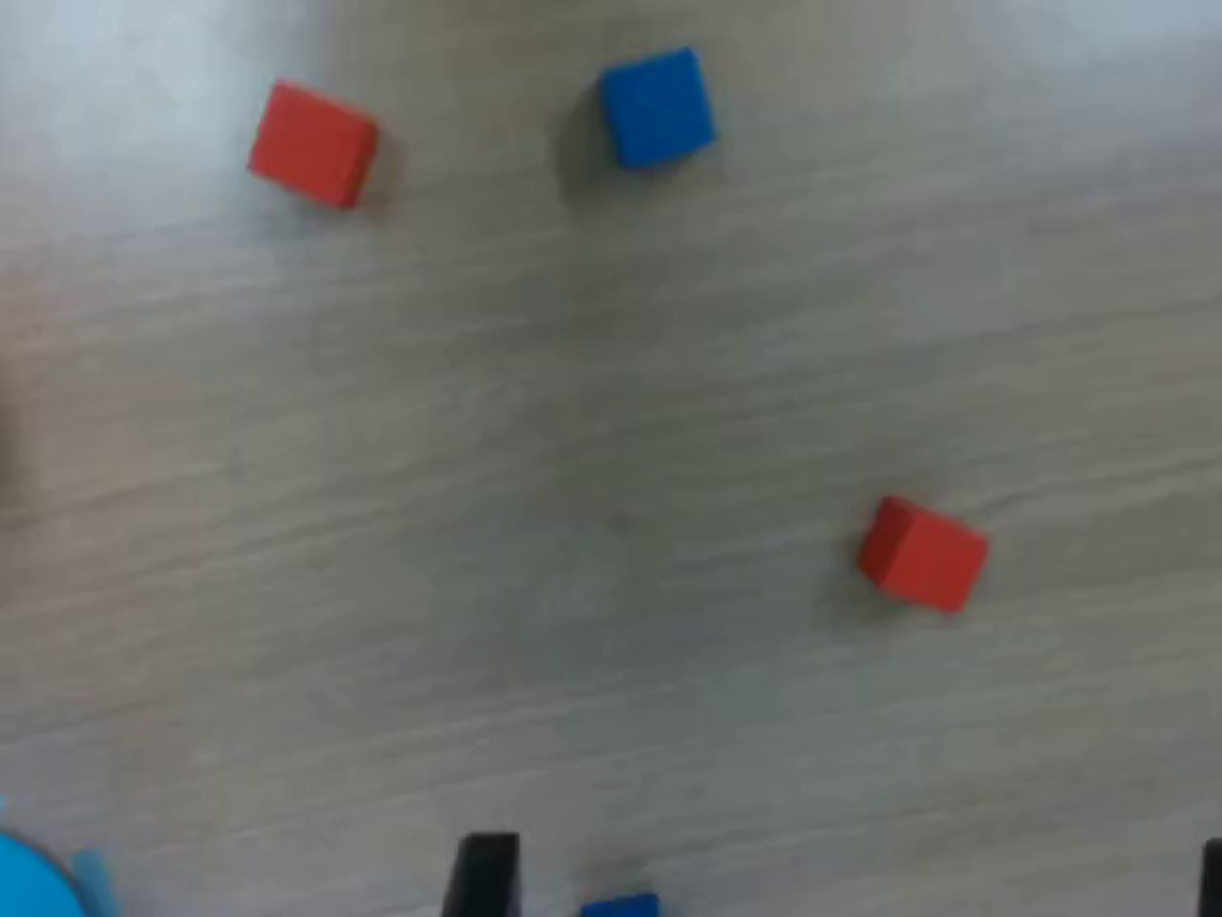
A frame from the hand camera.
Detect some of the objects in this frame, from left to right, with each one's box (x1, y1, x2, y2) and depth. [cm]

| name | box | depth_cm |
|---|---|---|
| red cube | [248, 80, 378, 208] | 30.5 |
| blue cube | [601, 48, 716, 170] | 31.1 |
| red cube | [857, 497, 989, 613] | 34.0 |

